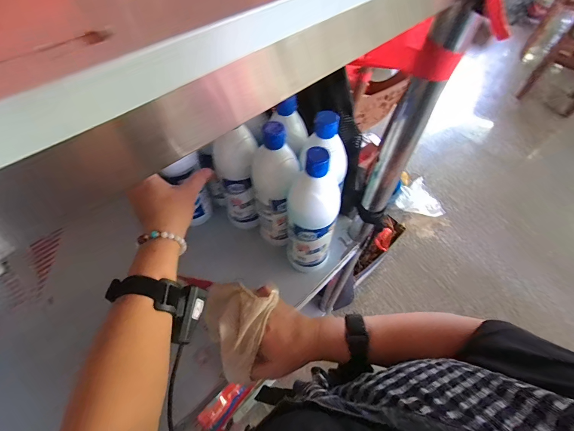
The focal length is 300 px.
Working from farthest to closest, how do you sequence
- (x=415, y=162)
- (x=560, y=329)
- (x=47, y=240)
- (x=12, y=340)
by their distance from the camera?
(x=415, y=162) > (x=560, y=329) > (x=47, y=240) > (x=12, y=340)

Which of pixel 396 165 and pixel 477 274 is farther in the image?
pixel 477 274

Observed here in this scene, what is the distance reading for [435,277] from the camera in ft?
5.544

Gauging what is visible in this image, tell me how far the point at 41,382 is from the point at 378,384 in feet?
1.610

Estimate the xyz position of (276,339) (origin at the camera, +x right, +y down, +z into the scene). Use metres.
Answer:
(-0.013, 0.157, 0.378)

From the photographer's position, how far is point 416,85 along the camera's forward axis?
28.9cm

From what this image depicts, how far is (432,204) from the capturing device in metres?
2.045

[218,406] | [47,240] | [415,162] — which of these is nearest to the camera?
[47,240]

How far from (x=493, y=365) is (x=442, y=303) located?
4.905 feet

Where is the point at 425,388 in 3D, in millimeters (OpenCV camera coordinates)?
(128, 160, 276)

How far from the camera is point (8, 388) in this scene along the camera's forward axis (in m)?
0.423

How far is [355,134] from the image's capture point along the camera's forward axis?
0.454 meters

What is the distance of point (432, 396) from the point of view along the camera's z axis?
0.264 meters

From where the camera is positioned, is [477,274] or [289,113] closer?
[289,113]

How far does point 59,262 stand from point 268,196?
0.392 meters

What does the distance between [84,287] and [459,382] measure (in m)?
0.571

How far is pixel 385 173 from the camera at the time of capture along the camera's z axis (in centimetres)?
39.8

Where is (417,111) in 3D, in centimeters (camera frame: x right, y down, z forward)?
(13.6, -10.8, 31.0)

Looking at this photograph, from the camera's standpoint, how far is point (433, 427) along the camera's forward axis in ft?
0.771

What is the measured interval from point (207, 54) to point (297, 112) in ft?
1.134

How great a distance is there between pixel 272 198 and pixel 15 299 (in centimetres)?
43.7

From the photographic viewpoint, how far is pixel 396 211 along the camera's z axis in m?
1.975

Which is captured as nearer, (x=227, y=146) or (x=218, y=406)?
(x=227, y=146)
